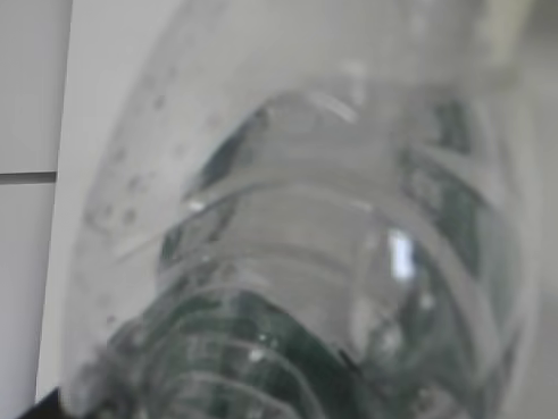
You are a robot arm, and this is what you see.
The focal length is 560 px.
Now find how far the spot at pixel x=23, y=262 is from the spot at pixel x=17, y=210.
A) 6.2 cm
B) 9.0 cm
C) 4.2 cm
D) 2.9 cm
C) 4.2 cm
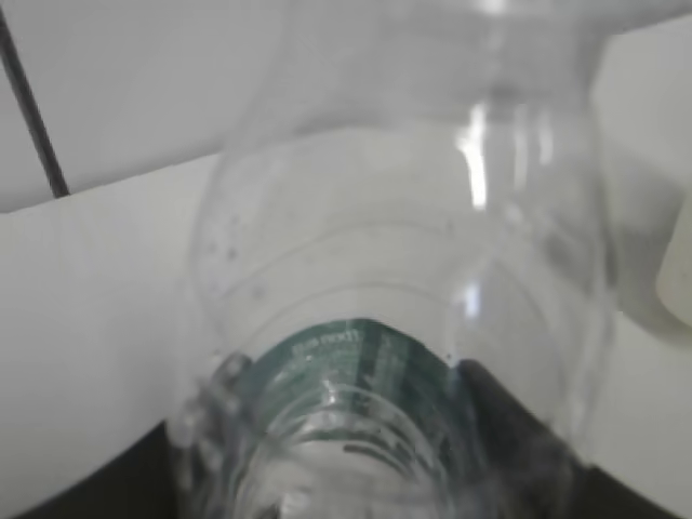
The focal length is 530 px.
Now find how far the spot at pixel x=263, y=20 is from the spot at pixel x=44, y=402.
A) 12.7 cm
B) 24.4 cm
B) 24.4 cm
